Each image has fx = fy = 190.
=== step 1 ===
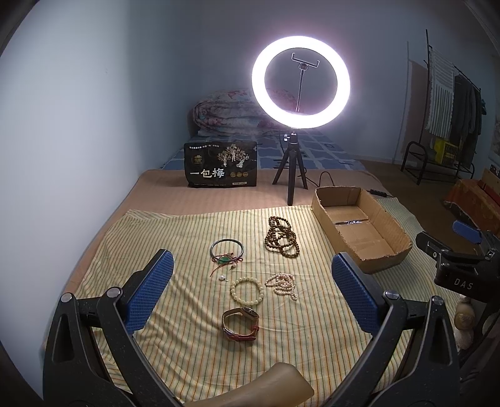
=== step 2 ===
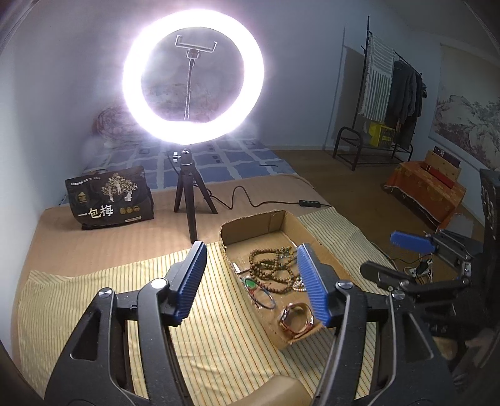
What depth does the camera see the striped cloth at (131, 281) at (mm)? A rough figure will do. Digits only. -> 296
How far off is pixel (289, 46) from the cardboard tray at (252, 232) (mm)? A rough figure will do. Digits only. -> 1764
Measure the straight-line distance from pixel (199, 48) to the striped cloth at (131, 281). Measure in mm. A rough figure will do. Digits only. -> 436
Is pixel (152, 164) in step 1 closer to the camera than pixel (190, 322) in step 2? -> no
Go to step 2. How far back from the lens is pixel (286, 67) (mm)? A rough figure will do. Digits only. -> 1465
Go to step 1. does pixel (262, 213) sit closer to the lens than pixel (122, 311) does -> no
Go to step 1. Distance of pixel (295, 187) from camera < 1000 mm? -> yes
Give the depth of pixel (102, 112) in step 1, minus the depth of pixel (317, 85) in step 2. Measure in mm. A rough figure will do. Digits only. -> -1263
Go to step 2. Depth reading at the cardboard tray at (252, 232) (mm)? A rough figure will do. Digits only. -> 425
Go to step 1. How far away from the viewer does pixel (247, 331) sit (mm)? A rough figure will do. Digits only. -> 247
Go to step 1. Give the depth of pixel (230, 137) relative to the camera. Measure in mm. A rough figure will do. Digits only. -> 1205
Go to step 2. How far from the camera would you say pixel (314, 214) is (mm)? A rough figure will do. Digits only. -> 529
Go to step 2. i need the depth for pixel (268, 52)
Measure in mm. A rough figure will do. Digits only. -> 1333
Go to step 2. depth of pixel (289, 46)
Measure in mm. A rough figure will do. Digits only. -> 1342
